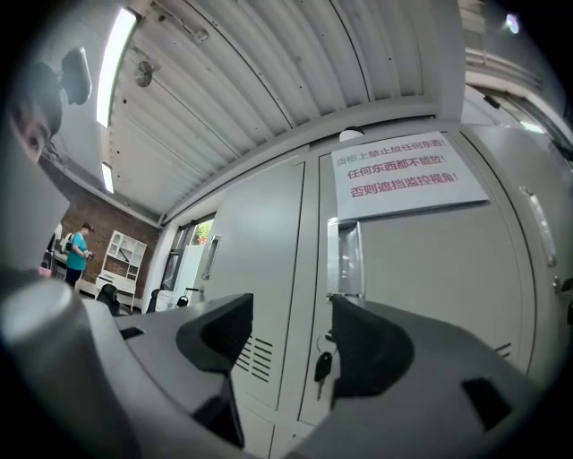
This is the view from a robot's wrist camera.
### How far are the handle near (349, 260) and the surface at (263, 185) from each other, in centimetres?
24.7 cm

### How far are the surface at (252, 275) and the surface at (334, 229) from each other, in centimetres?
14.5 cm

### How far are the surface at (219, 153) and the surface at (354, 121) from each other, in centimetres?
148.7 cm

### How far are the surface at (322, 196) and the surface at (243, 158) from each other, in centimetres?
154.1 cm

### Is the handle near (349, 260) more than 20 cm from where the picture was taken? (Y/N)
N

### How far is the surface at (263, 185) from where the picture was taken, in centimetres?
30.5 cm

